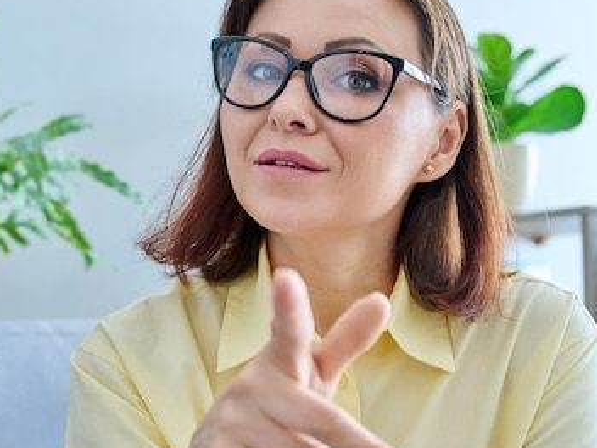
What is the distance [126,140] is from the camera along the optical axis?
2.24m

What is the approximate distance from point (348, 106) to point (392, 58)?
2.4 inches

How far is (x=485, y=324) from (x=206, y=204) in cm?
32

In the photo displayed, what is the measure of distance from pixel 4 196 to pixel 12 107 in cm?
31

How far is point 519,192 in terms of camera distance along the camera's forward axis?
2.33m

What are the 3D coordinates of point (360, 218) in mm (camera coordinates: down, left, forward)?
(-6, -58, 1109)

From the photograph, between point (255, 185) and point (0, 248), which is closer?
point (255, 185)

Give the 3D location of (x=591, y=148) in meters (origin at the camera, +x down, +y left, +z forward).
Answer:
(-0.20, -0.78, 3.15)

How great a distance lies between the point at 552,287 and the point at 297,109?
1.21 feet

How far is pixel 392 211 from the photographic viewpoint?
1.24m

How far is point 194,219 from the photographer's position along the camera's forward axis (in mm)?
1241

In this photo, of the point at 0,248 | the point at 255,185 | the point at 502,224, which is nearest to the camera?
the point at 255,185

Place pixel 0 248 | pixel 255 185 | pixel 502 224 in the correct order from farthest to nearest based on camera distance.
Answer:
1. pixel 0 248
2. pixel 502 224
3. pixel 255 185

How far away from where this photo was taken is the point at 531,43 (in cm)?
301

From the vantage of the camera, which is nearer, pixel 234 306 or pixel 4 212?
pixel 234 306

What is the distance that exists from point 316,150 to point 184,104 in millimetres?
1305

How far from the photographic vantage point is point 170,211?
4.37ft

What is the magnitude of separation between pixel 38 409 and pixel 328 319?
504 mm

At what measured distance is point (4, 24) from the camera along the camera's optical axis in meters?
2.07

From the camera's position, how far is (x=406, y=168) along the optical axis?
1133mm

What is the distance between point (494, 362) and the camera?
46.8 inches

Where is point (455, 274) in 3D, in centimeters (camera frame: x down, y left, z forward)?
(5, -16, 123)

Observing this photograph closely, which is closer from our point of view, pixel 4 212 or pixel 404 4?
pixel 404 4
